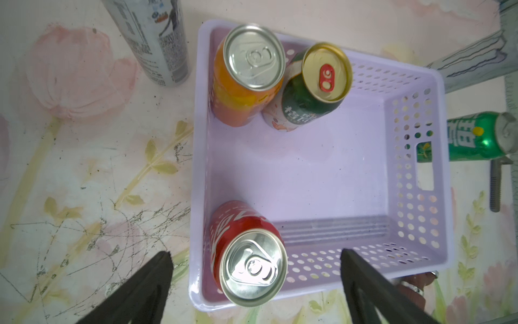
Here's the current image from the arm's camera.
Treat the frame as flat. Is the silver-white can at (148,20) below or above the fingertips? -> above
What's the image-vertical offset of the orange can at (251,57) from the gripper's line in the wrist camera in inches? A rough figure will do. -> up by 4 in
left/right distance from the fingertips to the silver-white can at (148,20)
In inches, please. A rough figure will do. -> left by 3 in
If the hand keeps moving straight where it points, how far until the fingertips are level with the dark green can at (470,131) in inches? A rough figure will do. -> 7 in
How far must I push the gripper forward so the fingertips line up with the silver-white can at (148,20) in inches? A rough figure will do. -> 4 in
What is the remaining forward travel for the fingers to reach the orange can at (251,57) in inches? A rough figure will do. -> 4 in
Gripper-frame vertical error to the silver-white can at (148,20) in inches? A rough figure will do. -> up by 4 in
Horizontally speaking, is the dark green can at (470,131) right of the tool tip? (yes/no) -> yes
